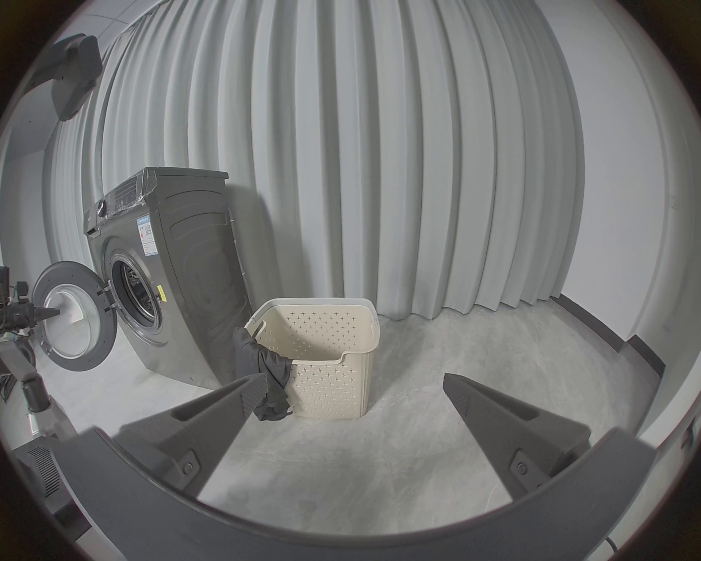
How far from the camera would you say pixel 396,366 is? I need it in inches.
Approximately 30.8in
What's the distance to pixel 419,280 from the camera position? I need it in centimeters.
Approximately 100.9cm
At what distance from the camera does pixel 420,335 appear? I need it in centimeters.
Approximately 95.7cm
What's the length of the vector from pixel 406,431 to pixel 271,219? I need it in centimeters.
Approximately 99.5cm
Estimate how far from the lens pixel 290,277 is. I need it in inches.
Approximately 37.7in
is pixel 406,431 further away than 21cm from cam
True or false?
True
